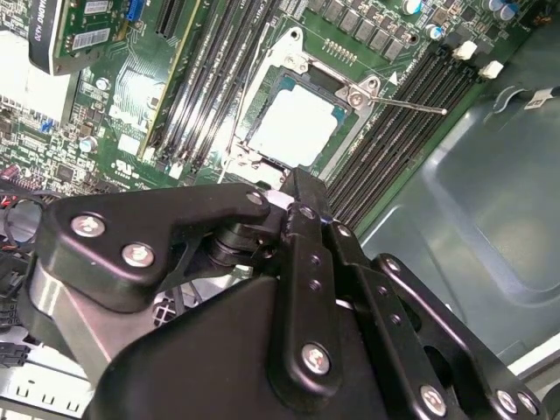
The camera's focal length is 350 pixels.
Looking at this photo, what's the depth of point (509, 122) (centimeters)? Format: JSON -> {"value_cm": 19.4}
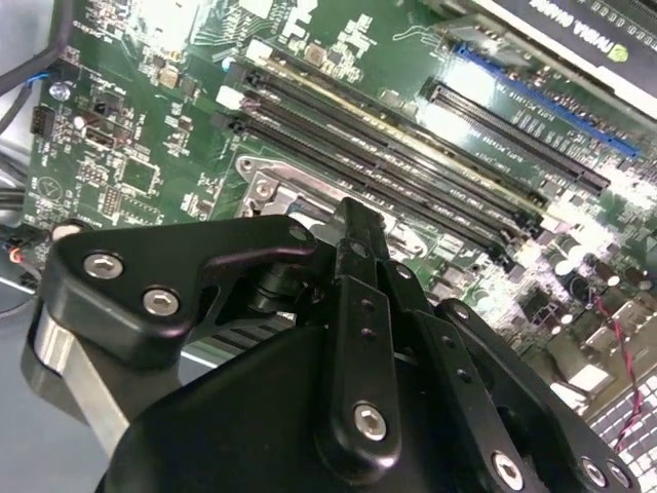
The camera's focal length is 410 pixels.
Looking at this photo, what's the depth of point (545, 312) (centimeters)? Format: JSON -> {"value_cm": 21.1}
